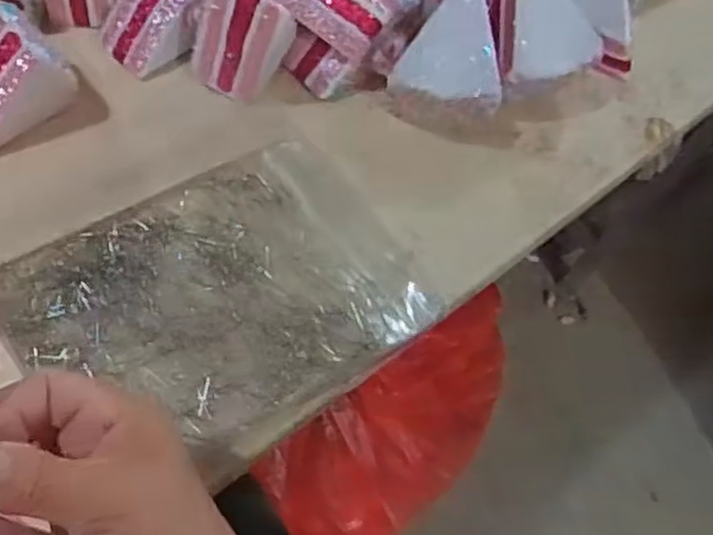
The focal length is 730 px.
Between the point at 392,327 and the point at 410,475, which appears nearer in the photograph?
the point at 392,327

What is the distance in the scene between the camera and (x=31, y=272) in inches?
15.98

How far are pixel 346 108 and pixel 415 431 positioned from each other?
782mm

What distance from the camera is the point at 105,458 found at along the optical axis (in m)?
0.242

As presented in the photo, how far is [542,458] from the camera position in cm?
175.8

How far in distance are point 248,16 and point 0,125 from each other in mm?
170

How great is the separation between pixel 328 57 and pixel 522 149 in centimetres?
15.0

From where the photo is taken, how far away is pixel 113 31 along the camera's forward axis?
1.664 ft

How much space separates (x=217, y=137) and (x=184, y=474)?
291mm

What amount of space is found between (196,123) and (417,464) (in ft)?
2.867

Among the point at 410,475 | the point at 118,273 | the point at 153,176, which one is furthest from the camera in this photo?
the point at 410,475

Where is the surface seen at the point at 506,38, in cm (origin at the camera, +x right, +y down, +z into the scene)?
(9.4, -15.1, 52.2)

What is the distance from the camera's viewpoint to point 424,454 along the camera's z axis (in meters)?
1.235

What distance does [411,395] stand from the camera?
1.155 meters

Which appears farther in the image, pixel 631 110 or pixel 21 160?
pixel 631 110

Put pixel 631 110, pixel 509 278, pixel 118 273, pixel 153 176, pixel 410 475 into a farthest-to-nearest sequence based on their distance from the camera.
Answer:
pixel 509 278
pixel 410 475
pixel 631 110
pixel 153 176
pixel 118 273

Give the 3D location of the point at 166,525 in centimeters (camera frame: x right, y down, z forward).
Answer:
(-6.3, 8.7, 23.4)

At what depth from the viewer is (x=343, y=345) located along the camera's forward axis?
42.7 centimetres

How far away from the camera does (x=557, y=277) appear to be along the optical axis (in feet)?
5.974

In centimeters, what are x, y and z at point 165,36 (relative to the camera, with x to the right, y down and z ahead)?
(-13.3, -16.0, 49.6)

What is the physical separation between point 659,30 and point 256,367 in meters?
0.477

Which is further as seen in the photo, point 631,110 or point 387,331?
point 631,110

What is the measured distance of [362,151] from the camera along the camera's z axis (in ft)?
1.702
